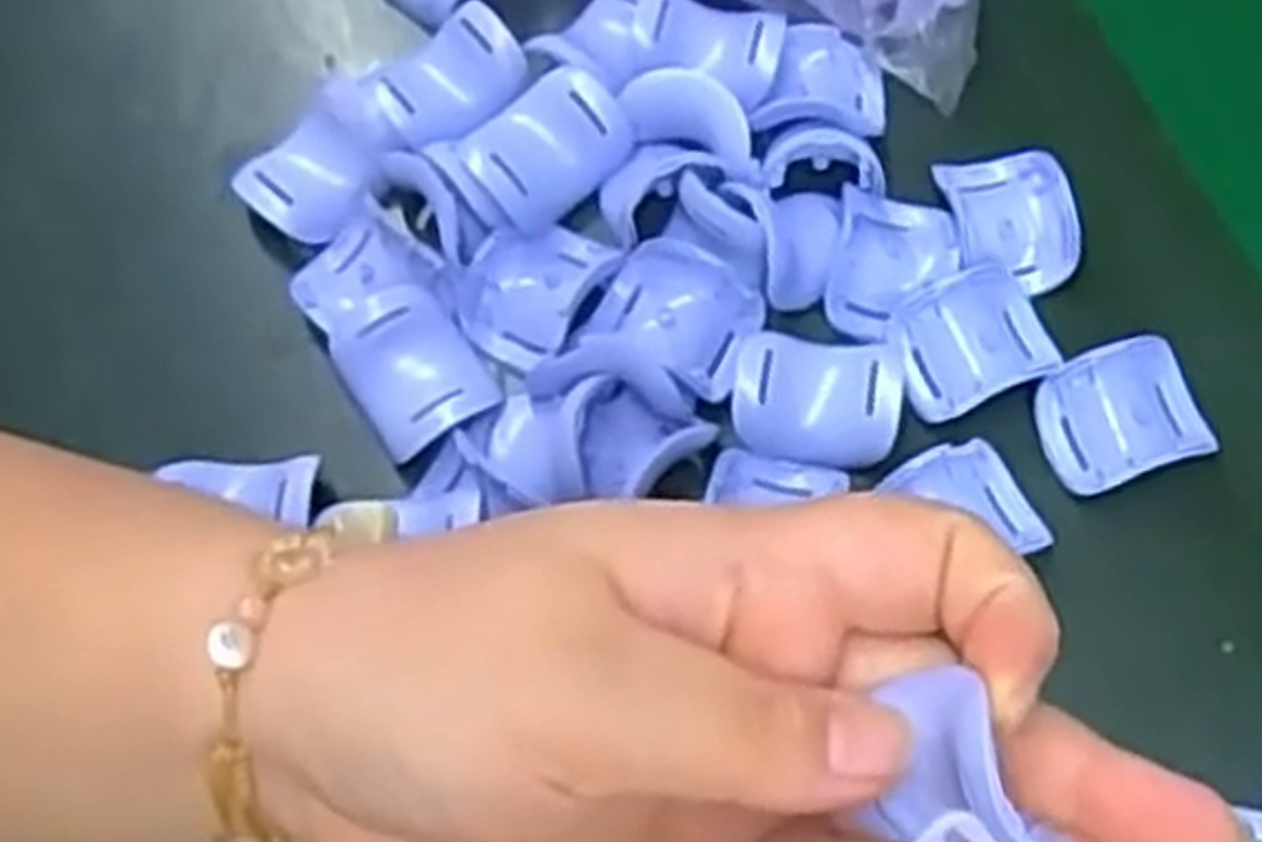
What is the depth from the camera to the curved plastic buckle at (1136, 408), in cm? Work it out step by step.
Edges: (1040, 447), (1192, 390)
Physical span across the view ≈ 3.8 cm
Span in the image = sqrt((1192 - 1040)^2 + (447 - 390)^2) = 162 px
Focal length ≈ 1580 px
Depth = focal length * physical span / span in the image = 1580 * 3.8 / 162 = 37.1 cm
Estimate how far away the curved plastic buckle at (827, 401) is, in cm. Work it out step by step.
Edges: (728, 401), (904, 401)
Physical span across the view ≈ 4.1 cm
Span in the image = 904 - 728 = 176 px
Depth = focal length * physical span / span in the image = 1580 * 4.1 / 176 = 36.8 cm
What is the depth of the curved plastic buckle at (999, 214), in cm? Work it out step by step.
Edges: (953, 223), (1081, 223)
Physical span across the view ≈ 3.2 cm
Span in the image = 1081 - 953 = 128 px
Depth = focal length * physical span / span in the image = 1580 * 3.2 / 128 = 39.5 cm
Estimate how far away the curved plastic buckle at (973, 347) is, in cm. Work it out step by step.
Edges: (901, 380), (1035, 306)
Physical span across the view ≈ 3.7 cm
Span in the image = sqrt((1035 - 901)^2 + (380 - 306)^2) = 153 px
Depth = focal length * physical span / span in the image = 1580 * 3.7 / 153 = 38.2 cm
